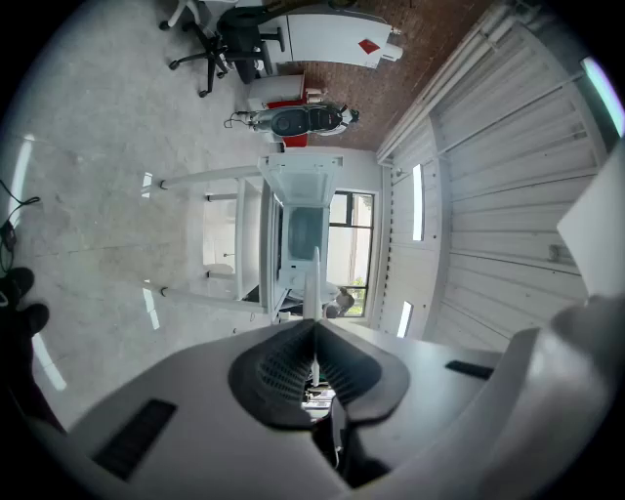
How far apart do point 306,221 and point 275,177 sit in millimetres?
302

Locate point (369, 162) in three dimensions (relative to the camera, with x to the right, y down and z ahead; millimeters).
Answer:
(1359, -2055, 3150)

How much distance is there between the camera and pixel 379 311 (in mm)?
3323

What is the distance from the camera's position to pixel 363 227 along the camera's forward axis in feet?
11.331

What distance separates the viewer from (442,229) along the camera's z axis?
1.491 metres

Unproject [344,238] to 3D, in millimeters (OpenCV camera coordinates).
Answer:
(743, -208, 3493)

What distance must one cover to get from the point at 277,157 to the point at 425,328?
2.467m

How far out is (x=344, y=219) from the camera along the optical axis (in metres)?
3.433

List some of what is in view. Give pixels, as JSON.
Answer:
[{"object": "plate", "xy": [325, 290]}]

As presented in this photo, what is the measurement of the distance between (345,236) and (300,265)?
2957 millimetres

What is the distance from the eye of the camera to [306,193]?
0.533 meters

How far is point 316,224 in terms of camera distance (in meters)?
0.675

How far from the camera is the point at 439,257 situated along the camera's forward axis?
4.982 ft

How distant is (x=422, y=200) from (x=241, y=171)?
211.2cm

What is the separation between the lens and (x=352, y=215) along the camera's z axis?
342.4 cm
